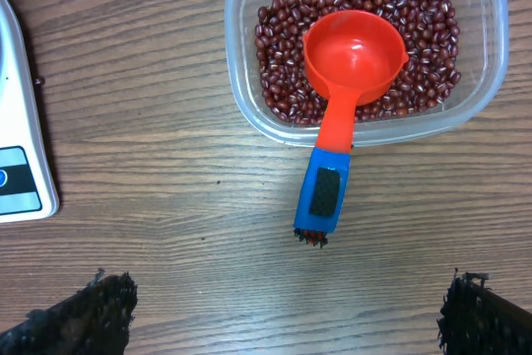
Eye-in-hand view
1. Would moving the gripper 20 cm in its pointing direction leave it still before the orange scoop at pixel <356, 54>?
No.
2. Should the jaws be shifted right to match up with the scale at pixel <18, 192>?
No.
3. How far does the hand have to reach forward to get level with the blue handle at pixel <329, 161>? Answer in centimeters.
9.3
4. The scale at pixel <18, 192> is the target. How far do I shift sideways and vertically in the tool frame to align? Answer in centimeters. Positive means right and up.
(-23.0, -5.1)
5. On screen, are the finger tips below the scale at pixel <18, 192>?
Yes.
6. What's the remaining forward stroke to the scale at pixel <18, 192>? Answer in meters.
0.161
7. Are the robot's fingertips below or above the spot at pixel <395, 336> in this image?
Above.
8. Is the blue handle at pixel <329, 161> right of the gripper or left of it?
right
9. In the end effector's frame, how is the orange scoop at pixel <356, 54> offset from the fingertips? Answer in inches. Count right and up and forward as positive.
(1.7, 2.2, 6.7)
